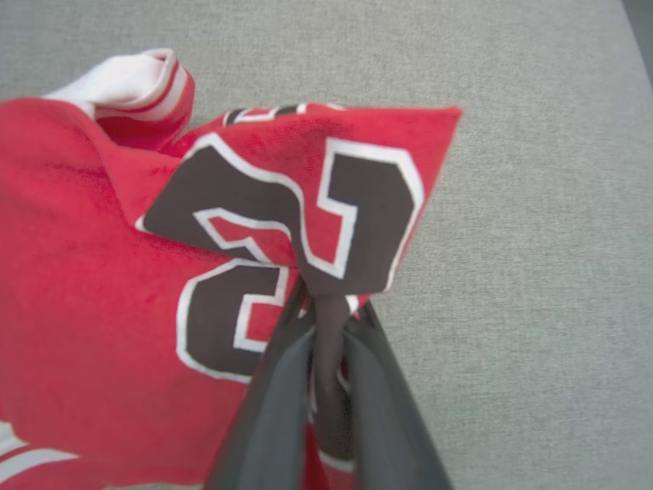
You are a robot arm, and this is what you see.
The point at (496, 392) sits 16.9 cm from the camera.
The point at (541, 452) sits 16.7 cm from the camera.
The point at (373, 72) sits 18.8 cm from the camera.
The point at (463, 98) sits 19.5 cm from the camera.
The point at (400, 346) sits 16.4 cm from the camera.
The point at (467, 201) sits 18.1 cm from the camera.
